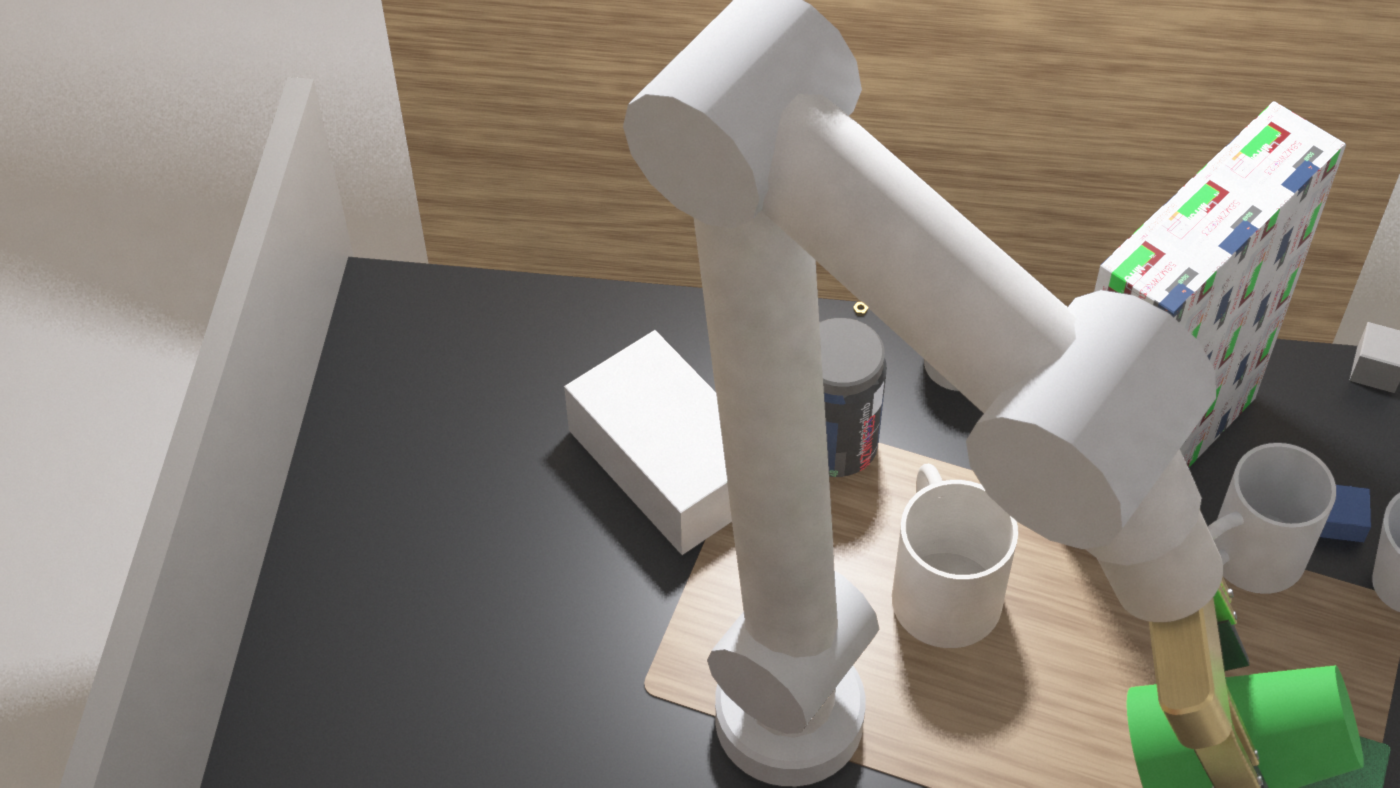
[INFO] the block seen at <1349, 515> to the mug seen at <1278, 497> dist: 0.2 feet
[INFO] distance the box seen at <656, 437> to the surface at <972, 41>: 1.6 feet
[INFO] the surface at <1325, 525> z distance from camera: 5.0 feet
[INFO] distant one of the surface at <782, 96>, the block seen at <1349, 515>: The block seen at <1349, 515>
[INFO] range to the box seen at <656, 437>: 5.0 feet
